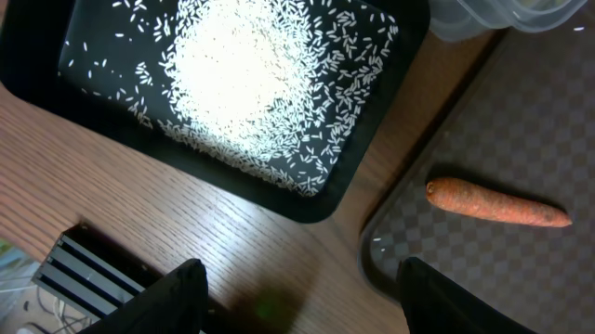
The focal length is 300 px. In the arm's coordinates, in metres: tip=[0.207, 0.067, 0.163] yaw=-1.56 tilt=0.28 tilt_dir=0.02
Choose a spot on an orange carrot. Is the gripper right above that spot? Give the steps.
Orange carrot: at (456, 195)
Going straight down, the gripper lands at: (299, 172)
Error right in the image: about 0.125 m
Error up in the image: about -0.011 m
Image right, in the arm's axes = (cos(yaw), sin(yaw)) = (cos(-1.56), sin(-1.56)) = (0.011, -1.000)
Image up, in the arm's axes = (-sin(yaw), cos(yaw)) = (1.000, 0.011)
Move = error right * image right + error up * image up = 0.125 * (0.011, -1.000) + (-0.011) * (1.000, 0.011) = (-0.010, -0.125) m
Goal = tip + move = (0.207, 0.067) + (-0.010, -0.125) = (0.197, -0.058) m
Distance to move = sqrt((-0.010)^2 + (-0.125)^2) = 0.125 m
Lined up (within 0.02 m)? 0.125 >= 0.02, so no
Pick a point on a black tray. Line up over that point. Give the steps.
Black tray: at (38, 19)
Going straight down, the gripper lands at: (299, 172)
Error right in the image: about -0.198 m
Error up in the image: about 0.119 m
Image right, in the arm's axes = (cos(yaw), sin(yaw)) = (cos(-1.56), sin(-1.56)) = (0.011, -1.000)
Image up, in the arm's axes = (-sin(yaw), cos(yaw)) = (1.000, 0.011)
Move = error right * image right + error up * image up = -0.198 * (0.011, -1.000) + 0.119 * (1.000, 0.011) = (0.117, 0.199) m
Goal = tip + move = (0.207, 0.067) + (0.117, 0.199) = (0.324, 0.266) m
Distance to move = sqrt(0.117^2 + 0.199^2) = 0.231 m
Lined up before moving (within 0.02 m)? 0.231 >= 0.02, so no
